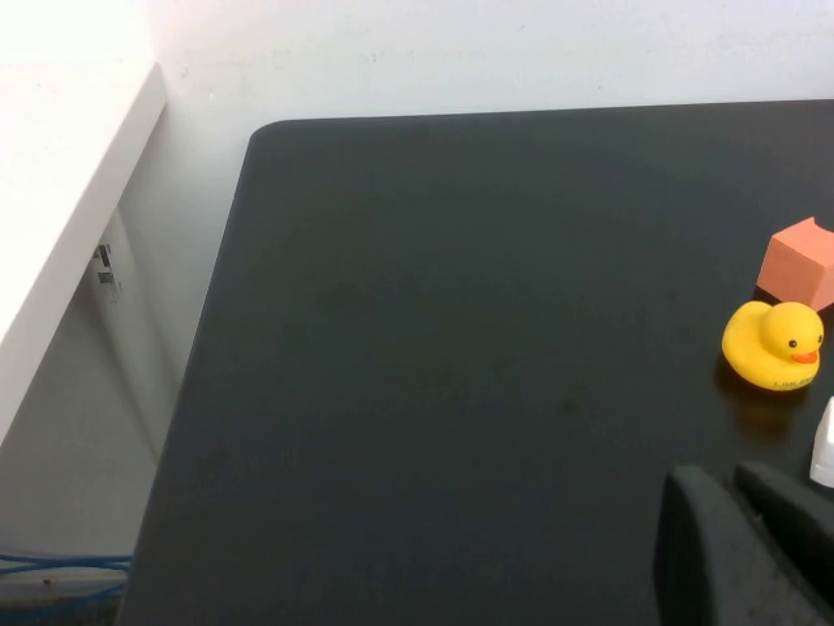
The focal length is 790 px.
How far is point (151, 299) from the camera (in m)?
0.828
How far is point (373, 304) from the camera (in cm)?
48.7
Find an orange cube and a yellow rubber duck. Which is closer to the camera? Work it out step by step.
Orange cube: pixel (798, 268), depth ≈ 46.1 cm
Yellow rubber duck: pixel (772, 342), depth ≈ 41.2 cm
Comparison: 41.2 < 46.1
Closer to the camera: yellow rubber duck
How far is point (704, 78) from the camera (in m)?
0.679
